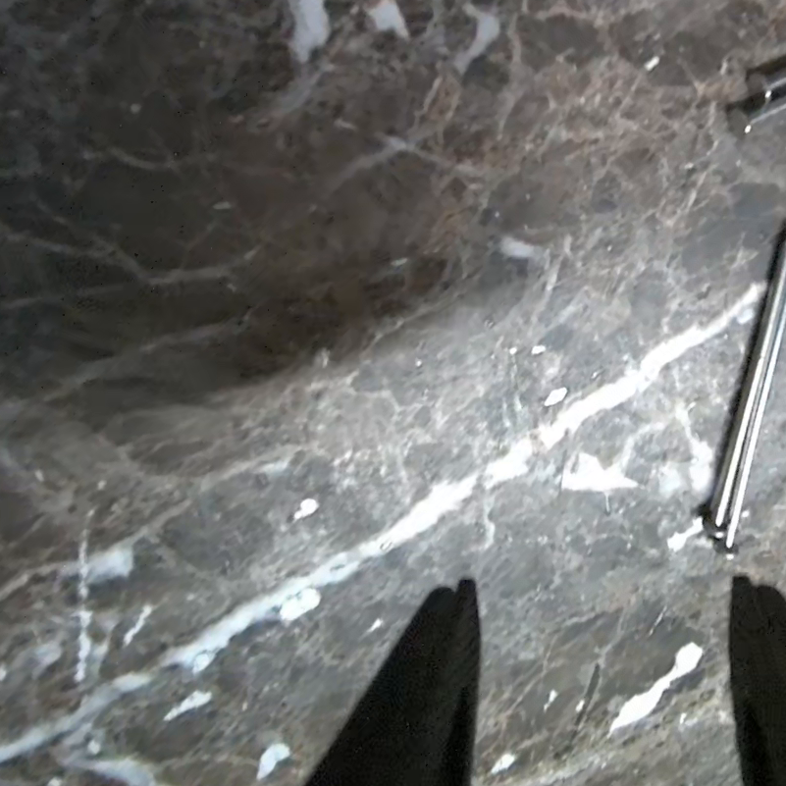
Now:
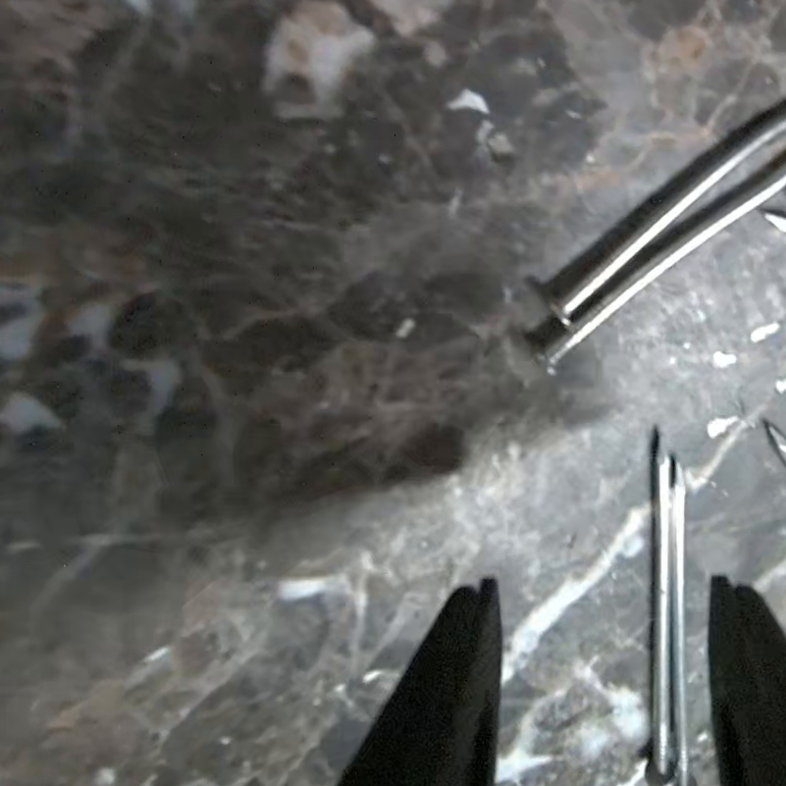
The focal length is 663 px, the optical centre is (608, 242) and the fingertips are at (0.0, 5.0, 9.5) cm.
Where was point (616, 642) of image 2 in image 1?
[711, 397]
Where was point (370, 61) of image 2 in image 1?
out of view
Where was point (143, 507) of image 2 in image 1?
[436, 130]
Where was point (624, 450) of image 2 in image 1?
[762, 229]
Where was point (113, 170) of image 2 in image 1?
out of view
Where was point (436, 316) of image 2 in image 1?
[674, 62]
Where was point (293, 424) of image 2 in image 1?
[557, 107]
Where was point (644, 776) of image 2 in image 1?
[698, 531]
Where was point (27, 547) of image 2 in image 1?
[347, 127]
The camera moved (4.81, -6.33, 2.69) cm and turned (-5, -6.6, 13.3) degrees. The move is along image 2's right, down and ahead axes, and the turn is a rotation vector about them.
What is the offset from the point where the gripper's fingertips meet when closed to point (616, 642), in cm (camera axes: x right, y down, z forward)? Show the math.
Match in image 1: (711, 397)
Lens distortion: small
Without the rotation = (711, 397) rotated by (5, 6.6, -13.3) degrees = (815, 304)
Disparity in y = 304 - 642 = -338 px
Pixels from centre = 304 - 242 = 62 px
Depth = (focal length × move down - pixels from centre × move ahead) / disparity = (663 × (-6.33) - 62 × 2.69) / (-338) = (-4196.79 - 166.78) / (-338) = -4363.57 / (-338) = 12.9 cm
Right of the camera ≈ 0.2 cm
Down from the camera ≈ 7.3 cm
Offset = (right, down, depth) - fingertips = (0.2, 7.3, 12.9) - (0.0, 5.0, 9.5) = (0.2, 2.3, 3.4) cm
Between the fingers? no
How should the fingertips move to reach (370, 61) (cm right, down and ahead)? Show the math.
Match in image 1: out of view, so can't triangulate
Estimated depth ≈ 9.7 cm
Right of the camera ≈ -3.5 cm
Down from the camera ≈ -2.5 cm
Offset = (right, down, depth) - fingertips = (-3.5, -2.5, 9.7) - (0.0, 5.0, 9.5) = (-3.5, -7.5, 0.2) cm
Between the fingers? no
